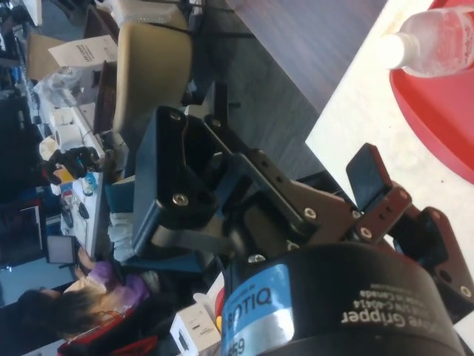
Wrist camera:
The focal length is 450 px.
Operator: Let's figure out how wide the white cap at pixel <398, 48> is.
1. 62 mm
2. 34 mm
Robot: 2
